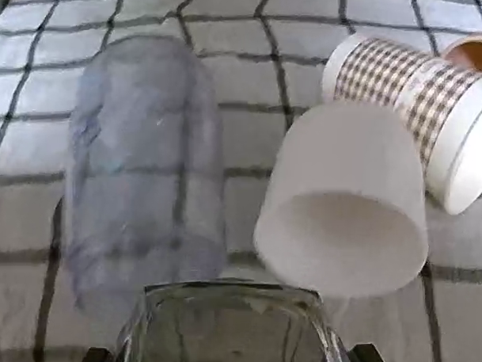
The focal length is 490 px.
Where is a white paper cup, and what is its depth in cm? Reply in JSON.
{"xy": [343, 229], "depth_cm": 17.7}
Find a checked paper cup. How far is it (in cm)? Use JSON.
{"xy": [461, 115], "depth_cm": 18.8}
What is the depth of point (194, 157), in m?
0.18
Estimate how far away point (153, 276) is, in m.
0.17
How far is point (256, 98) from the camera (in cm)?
28.2
